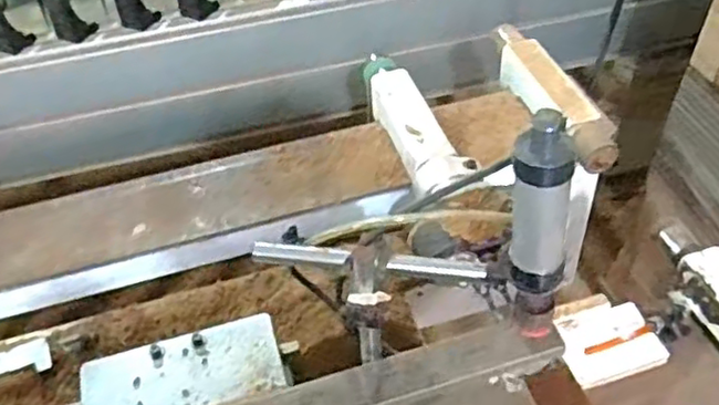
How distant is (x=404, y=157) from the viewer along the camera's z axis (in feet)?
3.202

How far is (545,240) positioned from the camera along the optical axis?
61.6cm

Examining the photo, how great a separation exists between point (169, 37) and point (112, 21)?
105 millimetres

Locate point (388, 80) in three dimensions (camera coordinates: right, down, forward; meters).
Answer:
(0.043, -0.178, 1.062)

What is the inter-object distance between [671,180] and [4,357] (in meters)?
1.207

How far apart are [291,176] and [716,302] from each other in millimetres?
544

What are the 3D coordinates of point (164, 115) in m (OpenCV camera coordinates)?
(-0.389, -0.173, 1.455)

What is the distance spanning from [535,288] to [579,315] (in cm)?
13.8

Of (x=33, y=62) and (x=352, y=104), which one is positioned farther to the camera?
(x=352, y=104)

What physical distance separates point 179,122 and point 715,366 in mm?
1080

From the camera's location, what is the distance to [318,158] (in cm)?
102.7

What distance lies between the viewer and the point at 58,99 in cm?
136.9

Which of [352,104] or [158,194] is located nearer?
[158,194]

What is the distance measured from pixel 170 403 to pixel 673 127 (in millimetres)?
1051

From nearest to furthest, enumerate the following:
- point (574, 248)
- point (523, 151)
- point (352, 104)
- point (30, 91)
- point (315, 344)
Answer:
1. point (523, 151)
2. point (315, 344)
3. point (574, 248)
4. point (30, 91)
5. point (352, 104)

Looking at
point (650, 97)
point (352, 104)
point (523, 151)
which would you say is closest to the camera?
point (523, 151)

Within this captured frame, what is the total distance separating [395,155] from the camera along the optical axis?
1.017 m

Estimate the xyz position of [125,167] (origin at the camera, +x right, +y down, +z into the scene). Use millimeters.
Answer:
(-475, -71, 1484)

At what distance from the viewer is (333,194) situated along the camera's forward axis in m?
0.976

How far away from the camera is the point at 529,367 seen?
0.745 meters

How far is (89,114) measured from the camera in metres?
1.404

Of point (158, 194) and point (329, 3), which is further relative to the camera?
point (329, 3)

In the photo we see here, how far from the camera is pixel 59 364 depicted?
1064 mm
